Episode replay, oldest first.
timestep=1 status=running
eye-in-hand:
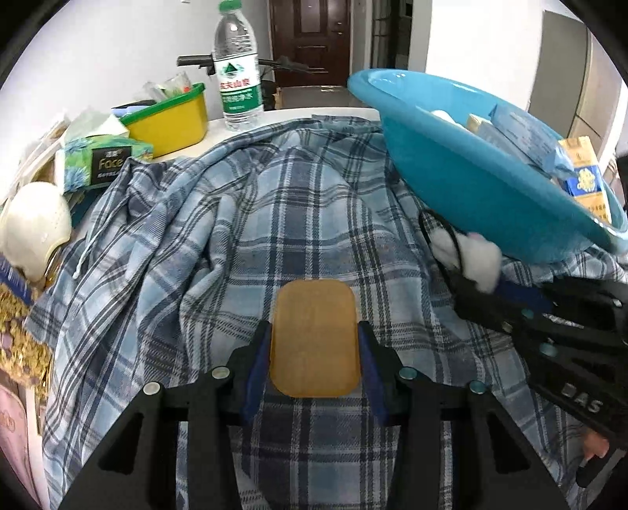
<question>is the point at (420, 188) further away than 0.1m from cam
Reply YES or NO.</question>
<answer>YES</answer>
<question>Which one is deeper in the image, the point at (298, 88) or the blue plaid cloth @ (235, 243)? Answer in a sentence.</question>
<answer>The point at (298, 88) is deeper.</answer>
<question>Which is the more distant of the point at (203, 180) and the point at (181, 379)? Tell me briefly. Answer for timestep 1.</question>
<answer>Farther: the point at (203, 180)</answer>
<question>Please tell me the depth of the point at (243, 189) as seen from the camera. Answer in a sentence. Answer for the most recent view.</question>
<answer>It's 0.202m away.</answer>
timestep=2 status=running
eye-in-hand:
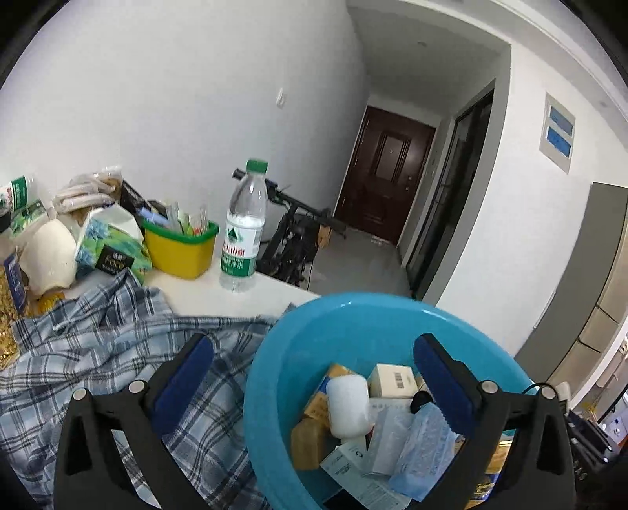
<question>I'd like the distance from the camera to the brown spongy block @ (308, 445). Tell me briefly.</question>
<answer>Maybe 0.156m.</answer>
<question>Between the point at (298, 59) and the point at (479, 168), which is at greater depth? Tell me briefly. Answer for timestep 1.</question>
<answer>The point at (298, 59).</answer>
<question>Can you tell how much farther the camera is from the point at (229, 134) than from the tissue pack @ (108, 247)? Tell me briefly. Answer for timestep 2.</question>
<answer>by 0.633m</answer>
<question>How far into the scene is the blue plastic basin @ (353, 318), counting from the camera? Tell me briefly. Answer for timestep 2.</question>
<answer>Maybe 0.294m.</answer>
